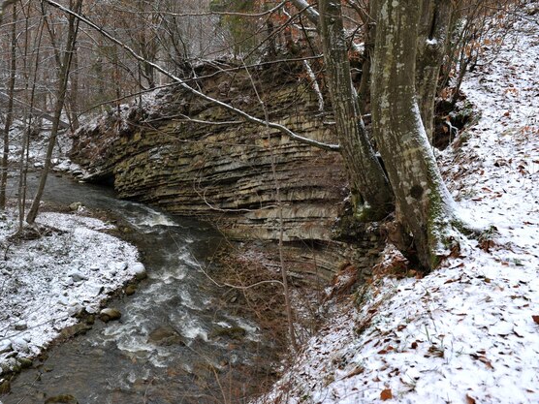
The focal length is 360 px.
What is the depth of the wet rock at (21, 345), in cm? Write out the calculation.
Opposite edges: (11, 345), (28, 345)
Physical span ~ 31.8 cm
Span in the image = 28 - 11 = 17 px
Distance = focal length * physical span / span in the image = 360 * 31.8 / 17 = 673.4 cm
